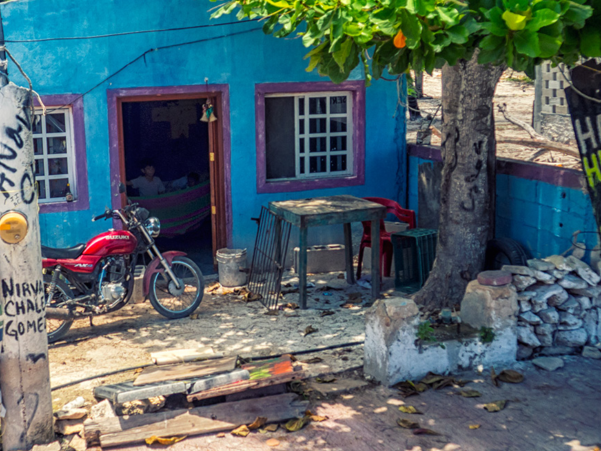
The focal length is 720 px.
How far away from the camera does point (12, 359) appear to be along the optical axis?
4890 millimetres

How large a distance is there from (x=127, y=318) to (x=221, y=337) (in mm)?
1249

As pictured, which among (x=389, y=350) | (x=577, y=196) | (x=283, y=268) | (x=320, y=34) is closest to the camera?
(x=320, y=34)

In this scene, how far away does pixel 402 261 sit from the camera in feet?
28.7

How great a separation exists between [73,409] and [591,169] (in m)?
4.97

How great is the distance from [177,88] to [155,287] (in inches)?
98.8

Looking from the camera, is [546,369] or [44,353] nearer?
[44,353]

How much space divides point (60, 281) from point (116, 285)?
22.6 inches

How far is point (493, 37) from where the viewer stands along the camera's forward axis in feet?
14.2

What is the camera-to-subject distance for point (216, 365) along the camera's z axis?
6.10 meters

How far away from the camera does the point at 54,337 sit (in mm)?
7224

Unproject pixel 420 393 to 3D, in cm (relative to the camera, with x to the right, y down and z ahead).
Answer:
(97, 136, 609)

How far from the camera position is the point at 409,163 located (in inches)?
398

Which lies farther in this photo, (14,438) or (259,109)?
(259,109)

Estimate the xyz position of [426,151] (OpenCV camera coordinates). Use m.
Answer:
(1.67, -1.00, 9.70)

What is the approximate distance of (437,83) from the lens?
26885 millimetres

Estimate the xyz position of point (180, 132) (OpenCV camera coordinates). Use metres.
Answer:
(-2.25, -1.74, 13.32)

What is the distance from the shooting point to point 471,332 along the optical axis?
21.3ft

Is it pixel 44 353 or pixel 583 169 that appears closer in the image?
pixel 44 353

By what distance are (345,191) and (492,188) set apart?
2383 millimetres

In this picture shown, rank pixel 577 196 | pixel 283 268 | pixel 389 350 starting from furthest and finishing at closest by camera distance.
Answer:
pixel 283 268 → pixel 577 196 → pixel 389 350

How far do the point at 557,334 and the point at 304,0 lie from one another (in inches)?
162

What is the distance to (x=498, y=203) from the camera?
845 centimetres
